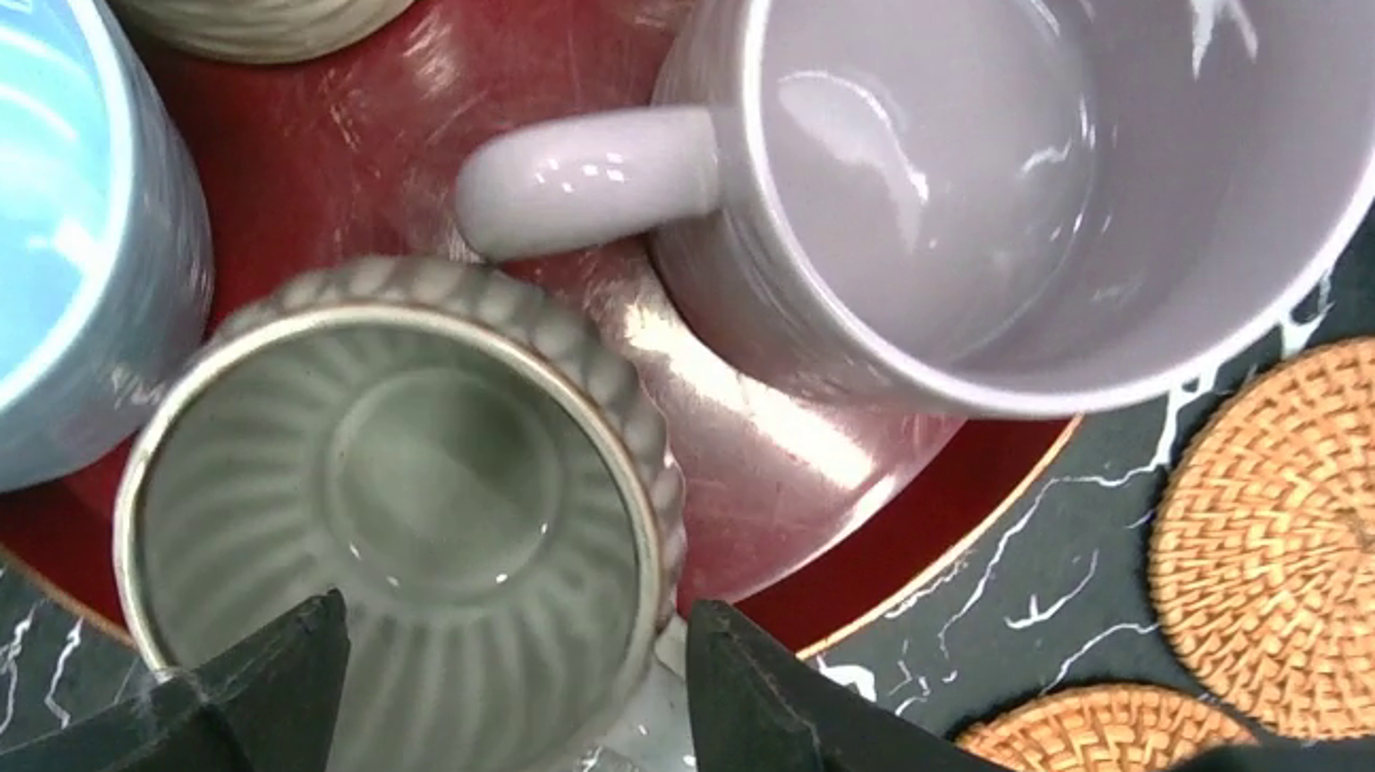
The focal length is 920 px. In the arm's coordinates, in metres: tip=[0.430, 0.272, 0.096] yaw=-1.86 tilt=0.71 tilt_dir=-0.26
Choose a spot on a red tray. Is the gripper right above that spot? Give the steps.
Red tray: pixel (334, 138)
Where the gripper would land: (520, 566)
Error right in the image ~ -0.043 m
Error up in the image ~ 0.091 m
Image right, in the arm's axes = (cos(yaw), sin(yaw)) = (cos(-1.86), sin(-1.86)) = (-0.285, -0.958)
Image up, in the arm's axes = (-sin(yaw), cos(yaw)) = (0.958, -0.285)
Move = error right * image right + error up * image up = -0.043 * (-0.285, -0.958) + 0.091 * (0.958, -0.285) = (0.099, 0.015) m
Goal = tip + move = (0.430, 0.272) + (0.099, 0.015) = (0.529, 0.287) m
Distance to move = sqrt(0.099**2 + 0.015**2) = 0.100 m
Lined up (within 0.02 m)? 0.100 >= 0.02, so no
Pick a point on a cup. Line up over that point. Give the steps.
Cup: pixel (983, 196)
Where the gripper would land: (520, 566)
Error right in the image ~ 0.101 m
Error up in the image ~ 0.076 m
Image right, in the arm's axes = (cos(yaw), sin(yaw)) = (cos(-1.86), sin(-1.86)) = (-0.285, -0.958)
Image up, in the arm's axes = (-sin(yaw), cos(yaw)) = (0.958, -0.285)
Move = error right * image right + error up * image up = 0.101 * (-0.285, -0.958) + 0.076 * (0.958, -0.285) = (0.044, -0.118) m
Goal = tip + move = (0.430, 0.272) + (0.044, -0.118) = (0.474, 0.154) m
Distance to move = sqrt(0.044**2 + (-0.118)**2) = 0.126 m
Lined up before moving (within 0.02 m)? 0.126 >= 0.02, so no
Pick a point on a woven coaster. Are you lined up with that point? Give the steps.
Woven coaster: pixel (1301, 546)
Where the gripper would land: (520, 566)
Error right in the image ~ 0.187 m
Error up in the image ~ -0.004 m
Image right, in the arm's axes = (cos(yaw), sin(yaw)) = (cos(-1.86), sin(-1.86)) = (-0.285, -0.958)
Image up, in the arm's axes = (-sin(yaw), cos(yaw)) = (0.958, -0.285)
Move = error right * image right + error up * image up = 0.187 * (-0.285, -0.958) + (-0.004) * (0.958, -0.285) = (-0.057, -0.178) m
Goal = tip + move = (0.430, 0.272) + (-0.057, -0.178) = (0.373, 0.094) m
Distance to move = sqrt((-0.057)**2 + (-0.178)**2) = 0.187 m
Lined up (within 0.02 m)? 0.187 >= 0.02, so no
